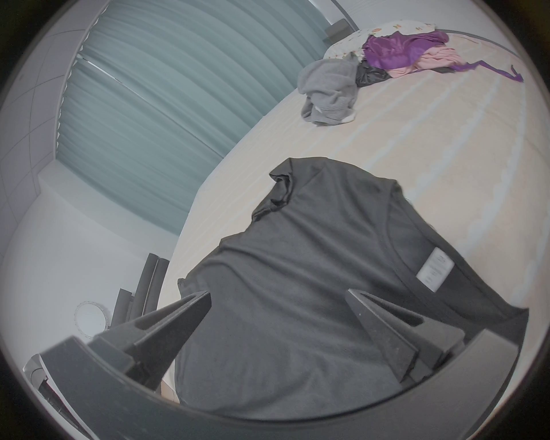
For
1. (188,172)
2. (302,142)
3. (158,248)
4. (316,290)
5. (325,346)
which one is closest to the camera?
(325,346)

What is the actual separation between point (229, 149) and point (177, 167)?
65.1 cm

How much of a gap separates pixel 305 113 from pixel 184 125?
138.1cm

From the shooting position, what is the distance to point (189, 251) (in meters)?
0.556

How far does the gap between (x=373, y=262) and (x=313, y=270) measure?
0.068 metres

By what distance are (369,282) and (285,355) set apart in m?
0.120

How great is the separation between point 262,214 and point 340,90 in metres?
0.327

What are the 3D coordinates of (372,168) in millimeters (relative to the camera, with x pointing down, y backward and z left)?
(-68, -168, -130)

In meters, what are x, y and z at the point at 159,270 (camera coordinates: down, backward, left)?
(0.724, -1.735, 1.653)

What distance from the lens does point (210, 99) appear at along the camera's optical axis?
1042mm

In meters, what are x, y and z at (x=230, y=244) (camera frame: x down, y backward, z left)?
(0.052, -0.304, 0.094)

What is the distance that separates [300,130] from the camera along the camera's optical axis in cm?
37.7

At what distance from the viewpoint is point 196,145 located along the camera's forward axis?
52.27 inches

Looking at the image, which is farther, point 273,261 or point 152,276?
point 152,276

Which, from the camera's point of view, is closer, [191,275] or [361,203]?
[361,203]

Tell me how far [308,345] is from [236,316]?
0.424ft

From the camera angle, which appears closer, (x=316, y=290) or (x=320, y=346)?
(x=320, y=346)

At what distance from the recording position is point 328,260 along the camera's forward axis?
156 mm

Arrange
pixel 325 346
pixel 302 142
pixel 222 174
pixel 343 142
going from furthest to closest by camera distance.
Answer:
1. pixel 222 174
2. pixel 302 142
3. pixel 343 142
4. pixel 325 346

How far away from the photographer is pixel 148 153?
124.9 centimetres

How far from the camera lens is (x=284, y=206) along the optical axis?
250mm

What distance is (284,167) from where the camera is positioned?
0.293m

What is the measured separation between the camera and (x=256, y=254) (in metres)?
0.238
